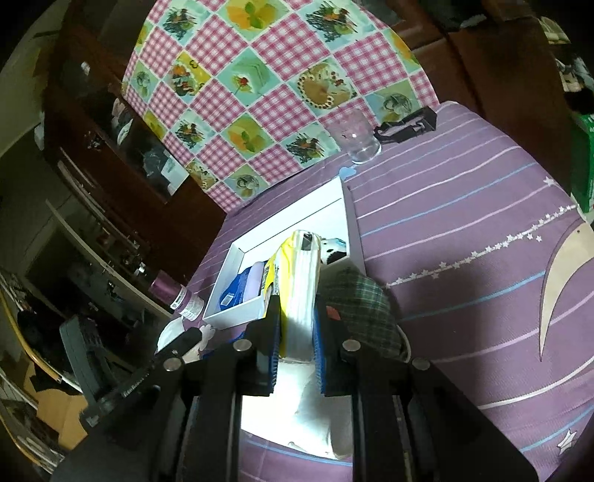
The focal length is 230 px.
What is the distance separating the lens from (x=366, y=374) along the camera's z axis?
0.061m

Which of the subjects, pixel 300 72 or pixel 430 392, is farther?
pixel 300 72

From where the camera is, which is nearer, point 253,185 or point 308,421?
point 308,421

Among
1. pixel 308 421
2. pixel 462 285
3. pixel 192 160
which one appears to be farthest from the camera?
pixel 192 160

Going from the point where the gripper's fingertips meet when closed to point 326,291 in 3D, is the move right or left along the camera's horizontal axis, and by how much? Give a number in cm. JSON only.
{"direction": "right", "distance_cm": 2.8}

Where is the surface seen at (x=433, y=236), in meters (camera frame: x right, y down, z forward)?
(0.146, -0.008, 0.209)

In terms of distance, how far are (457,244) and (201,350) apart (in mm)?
415

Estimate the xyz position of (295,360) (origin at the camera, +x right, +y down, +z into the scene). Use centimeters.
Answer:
(0.1, 5.7, 10.2)

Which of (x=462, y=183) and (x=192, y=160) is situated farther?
(x=192, y=160)

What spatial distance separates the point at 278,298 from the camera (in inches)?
4.51

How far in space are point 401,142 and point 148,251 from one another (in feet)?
4.946

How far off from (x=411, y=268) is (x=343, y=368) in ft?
0.554

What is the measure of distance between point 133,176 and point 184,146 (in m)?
0.433

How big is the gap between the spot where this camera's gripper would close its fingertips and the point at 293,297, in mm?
23

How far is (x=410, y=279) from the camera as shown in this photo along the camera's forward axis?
0.198 meters

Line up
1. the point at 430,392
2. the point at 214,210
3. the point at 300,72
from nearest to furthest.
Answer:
1. the point at 430,392
2. the point at 300,72
3. the point at 214,210

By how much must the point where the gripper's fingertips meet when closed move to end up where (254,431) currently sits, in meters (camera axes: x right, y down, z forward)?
(-0.032, 0.109, 0.003)

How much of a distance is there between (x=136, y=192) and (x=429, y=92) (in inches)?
46.89

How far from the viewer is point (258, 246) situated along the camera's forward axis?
47.5 centimetres

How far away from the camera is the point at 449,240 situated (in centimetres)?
19.1

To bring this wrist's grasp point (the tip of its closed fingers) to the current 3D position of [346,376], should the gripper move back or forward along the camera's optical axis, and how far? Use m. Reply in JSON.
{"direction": "back", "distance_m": 0.063}

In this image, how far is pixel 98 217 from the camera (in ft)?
4.022

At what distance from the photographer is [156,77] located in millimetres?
412

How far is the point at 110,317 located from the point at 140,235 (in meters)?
3.141

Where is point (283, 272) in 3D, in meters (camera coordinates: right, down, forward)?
(-0.006, 0.015, 0.117)

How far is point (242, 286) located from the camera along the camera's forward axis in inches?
15.67

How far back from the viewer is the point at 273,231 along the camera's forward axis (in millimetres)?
450
